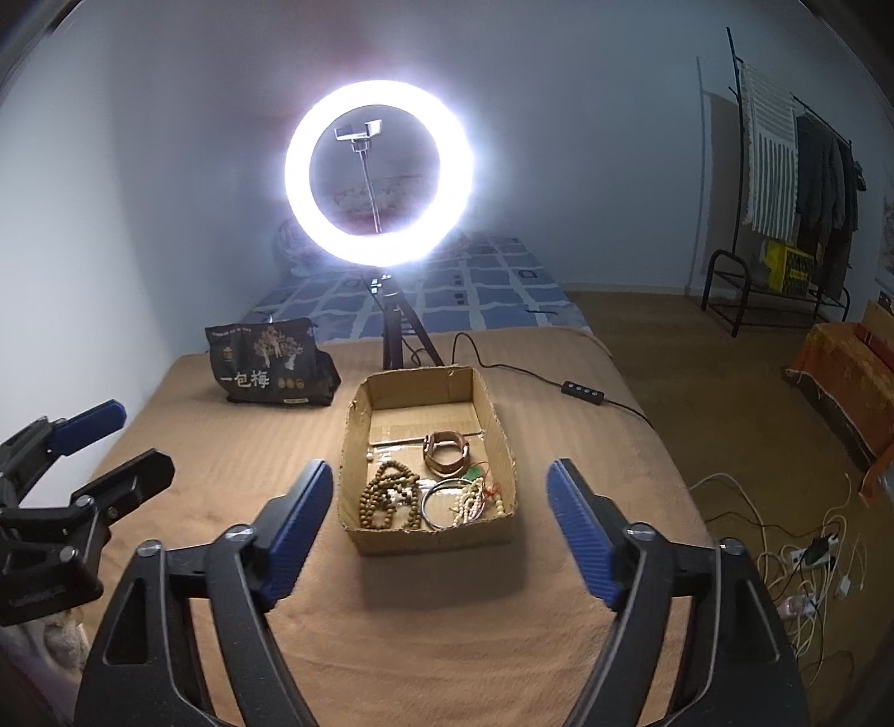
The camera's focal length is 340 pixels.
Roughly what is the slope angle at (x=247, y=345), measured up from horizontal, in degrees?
Approximately 82°
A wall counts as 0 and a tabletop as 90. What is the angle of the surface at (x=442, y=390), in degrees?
Approximately 8°
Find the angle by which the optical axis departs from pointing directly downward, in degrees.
Approximately 59°
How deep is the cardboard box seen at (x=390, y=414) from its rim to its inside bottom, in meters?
Approximately 0.055 meters
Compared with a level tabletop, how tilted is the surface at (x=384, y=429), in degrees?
Approximately 4°
